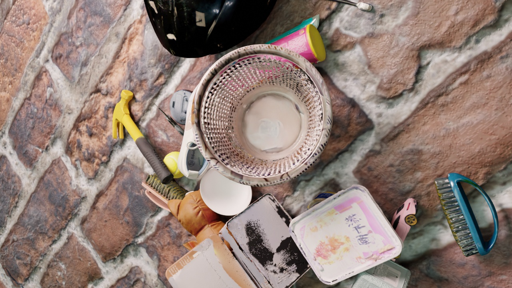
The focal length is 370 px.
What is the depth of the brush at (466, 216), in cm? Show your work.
Opposite edges: (452, 172), (485, 255)
True size across the line of sight ~ 14.7 cm
Size in pixels = sqrt((485 - 452)**2 + (255 - 172)**2) = 89 px
Depth = focal length * true size / size in pixels = 370 * 14.7 / 89 = 61.1 cm
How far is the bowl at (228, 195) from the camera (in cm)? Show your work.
Opposite edges: (200, 182), (248, 205)
True size across the line of sight ~ 12.1 cm
Size in pixels = sqrt((248 - 200)**2 + (205 - 182)**2) = 53 px
Depth = focal length * true size / size in pixels = 370 * 12.1 / 53 = 84.5 cm
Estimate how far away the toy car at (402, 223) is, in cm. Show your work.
Opposite edges: (416, 201), (395, 232)
True size across the line of sight ~ 6.8 cm
Size in pixels = sqrt((416 - 395)**2 + (232 - 201)**2) = 37 px
Depth = focal length * true size / size in pixels = 370 * 6.8 / 37 = 68.0 cm
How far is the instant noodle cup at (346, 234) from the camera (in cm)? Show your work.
Opposite edges: (305, 258), (383, 212)
True size across the line of sight ~ 16.4 cm
Size in pixels = sqrt((383 - 305)**2 + (258 - 212)**2) = 91 px
Depth = focal length * true size / size in pixels = 370 * 16.4 / 91 = 66.7 cm
